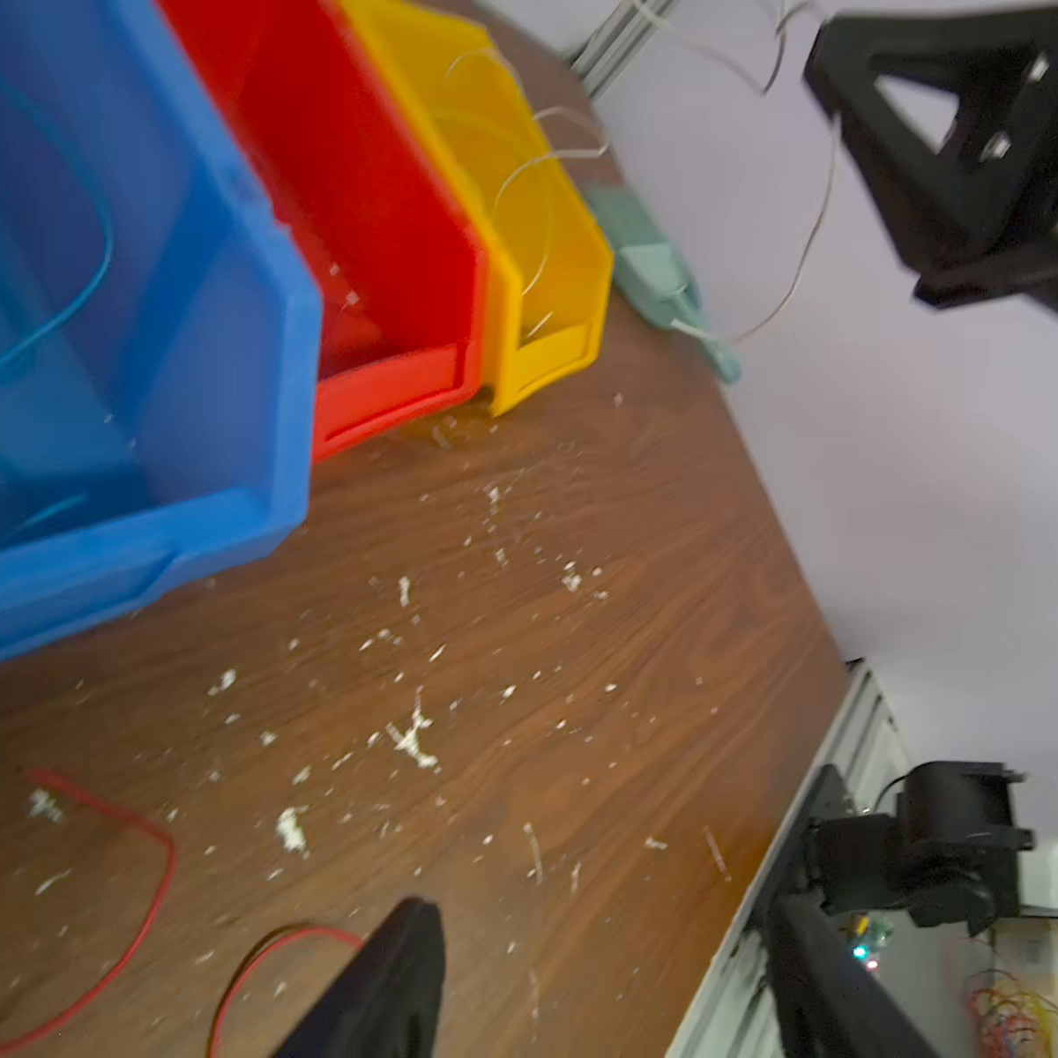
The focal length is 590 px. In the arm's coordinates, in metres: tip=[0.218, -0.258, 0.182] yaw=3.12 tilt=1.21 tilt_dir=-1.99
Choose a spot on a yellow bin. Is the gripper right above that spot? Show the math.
Yellow bin: at (448, 78)
Spot straight below the gripper: (241, 949)
Gap right in the image: about -0.031 m, after correcting for the viewing angle (in raw pixels, the point is right of the landing spot)
Gap up in the image: about 0.420 m
Image right, in the arm's axes = (cos(yaw), sin(yaw)) = (cos(3.12), sin(3.12)) = (-1.000, 0.022)
Image up, in the arm's axes = (-sin(yaw), cos(yaw)) = (-0.022, -1.000)
Move = gap right * image right + gap up * image up = -0.031 * (-1.000, 0.022) + 0.420 * (-0.022, -1.000) = (0.022, -0.421) m
New position = tip + move = (0.218, -0.258) + (0.022, -0.421) = (0.240, -0.679) m
Distance to move = sqrt(0.022^2 + (-0.421)^2) = 0.422 m
Lined up (within 0.02 m)? 0.422 >= 0.02, so no
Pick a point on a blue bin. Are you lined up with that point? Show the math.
Blue bin: at (36, 299)
Spot straight below the gripper: (241, 949)
Gap right in the image: about -0.124 m
Gap up in the image: about 0.179 m
Image right, in the arm's axes = (cos(yaw), sin(yaw)) = (cos(3.12), sin(3.12)) = (-1.000, 0.022)
Image up, in the arm's axes = (-sin(yaw), cos(yaw)) = (-0.022, -1.000)
Move = gap right * image right + gap up * image up = -0.124 * (-1.000, 0.022) + 0.179 * (-0.022, -1.000) = (0.120, -0.182) m
New position = tip + move = (0.218, -0.258) + (0.120, -0.182) = (0.338, -0.440) m
Distance to move = sqrt(0.120^2 + (-0.182)^2) = 0.218 m
Lined up (within 0.02 m)? 0.218 >= 0.02, so no
